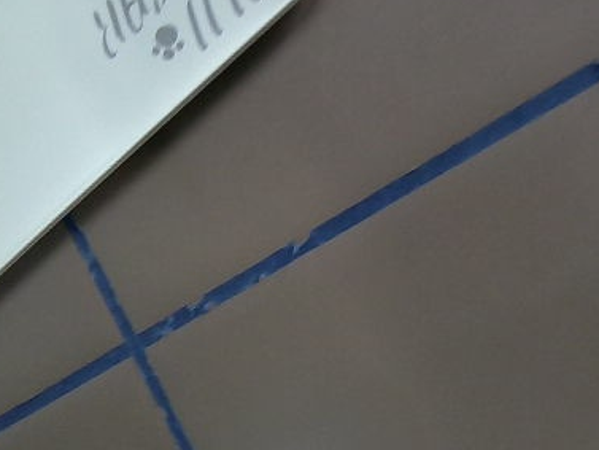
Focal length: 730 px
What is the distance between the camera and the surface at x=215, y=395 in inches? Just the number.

17.0

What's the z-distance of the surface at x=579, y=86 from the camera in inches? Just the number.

13.0

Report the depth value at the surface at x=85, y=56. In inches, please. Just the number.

17.6

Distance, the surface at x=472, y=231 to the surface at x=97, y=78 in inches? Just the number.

9.5

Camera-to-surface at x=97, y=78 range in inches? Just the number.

17.5

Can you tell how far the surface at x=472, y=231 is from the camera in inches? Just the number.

14.1

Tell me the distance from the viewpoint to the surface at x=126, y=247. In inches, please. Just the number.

17.7

